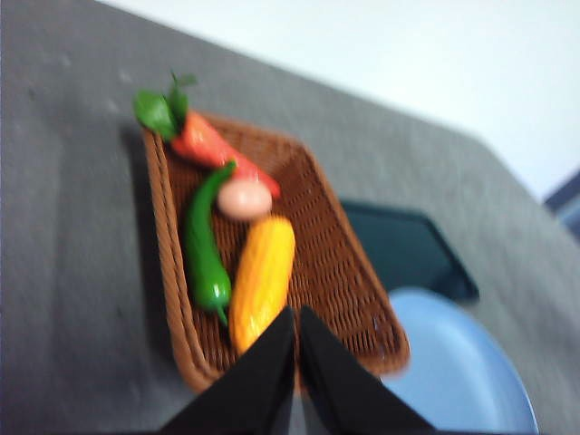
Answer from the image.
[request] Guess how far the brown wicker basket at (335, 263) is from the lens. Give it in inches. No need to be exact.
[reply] about 16 in
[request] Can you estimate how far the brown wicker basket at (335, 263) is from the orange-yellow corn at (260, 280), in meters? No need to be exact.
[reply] about 0.10 m
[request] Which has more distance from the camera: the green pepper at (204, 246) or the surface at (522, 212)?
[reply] the surface at (522, 212)
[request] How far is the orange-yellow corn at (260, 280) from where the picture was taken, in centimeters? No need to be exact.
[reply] about 33 cm
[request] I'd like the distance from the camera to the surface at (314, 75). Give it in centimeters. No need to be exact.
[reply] about 85 cm
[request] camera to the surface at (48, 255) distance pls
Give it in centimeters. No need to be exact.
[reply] about 32 cm
